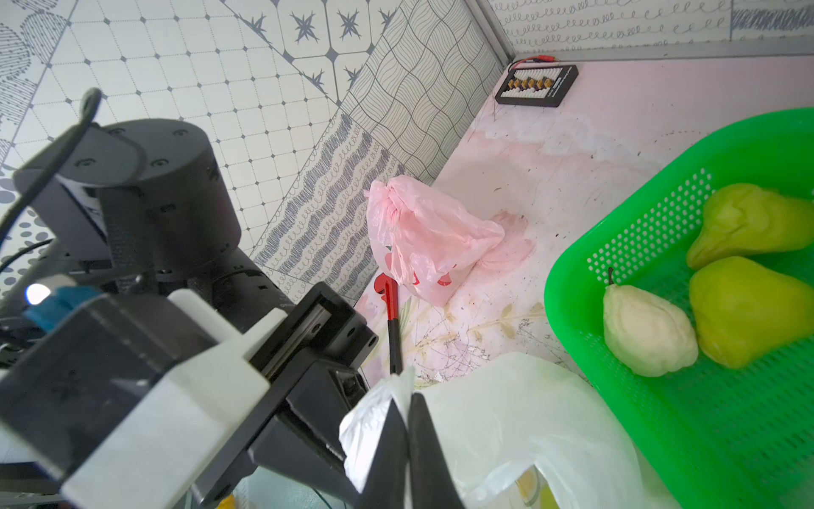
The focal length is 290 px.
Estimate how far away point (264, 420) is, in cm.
12.8
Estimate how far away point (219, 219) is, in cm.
15.6
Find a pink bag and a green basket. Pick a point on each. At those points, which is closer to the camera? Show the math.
Pink bag: at (430, 239), depth ~ 43.3 cm
Green basket: at (719, 425), depth ~ 26.0 cm
Depths: 26.0 < 43.3
Closer: green basket
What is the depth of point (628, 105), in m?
0.423
